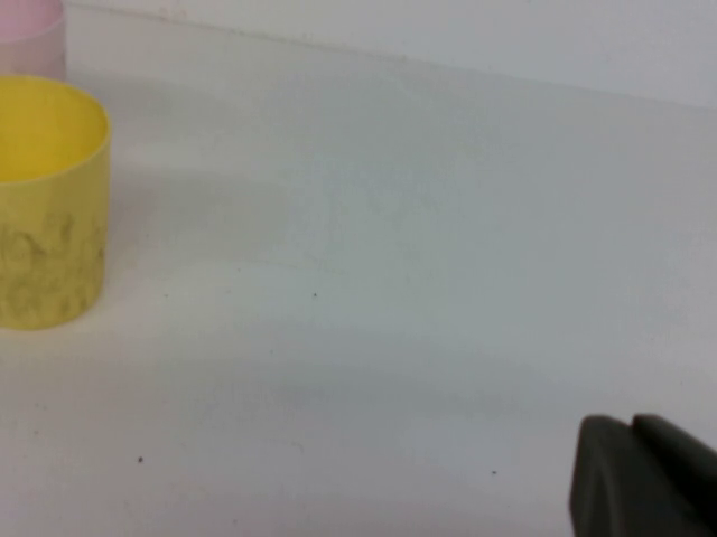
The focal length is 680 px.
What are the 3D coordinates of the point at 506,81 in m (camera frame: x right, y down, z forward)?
(0.124, -0.168, 0.566)

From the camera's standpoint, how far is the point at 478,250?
0.392 metres

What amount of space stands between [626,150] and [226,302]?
34.0cm

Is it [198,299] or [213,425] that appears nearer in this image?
[213,425]

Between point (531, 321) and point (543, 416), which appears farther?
point (531, 321)

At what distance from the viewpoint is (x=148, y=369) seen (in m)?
0.290

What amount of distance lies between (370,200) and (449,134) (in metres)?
0.111

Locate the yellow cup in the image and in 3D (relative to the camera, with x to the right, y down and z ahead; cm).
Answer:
[46, 203], at (-10.9, -2.8, 24.2)

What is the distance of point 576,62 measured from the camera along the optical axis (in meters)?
0.572

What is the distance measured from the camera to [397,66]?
0.549m

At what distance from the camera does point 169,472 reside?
10.10 inches

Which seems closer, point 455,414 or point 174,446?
point 174,446

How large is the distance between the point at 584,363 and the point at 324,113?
0.250 metres

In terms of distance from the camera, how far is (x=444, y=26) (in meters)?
0.553

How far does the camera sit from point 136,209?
14.36 inches

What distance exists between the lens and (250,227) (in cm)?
37.0

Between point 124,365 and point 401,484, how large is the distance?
126 millimetres

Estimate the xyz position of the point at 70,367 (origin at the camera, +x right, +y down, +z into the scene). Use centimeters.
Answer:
(-11.9, 3.5, 28.3)
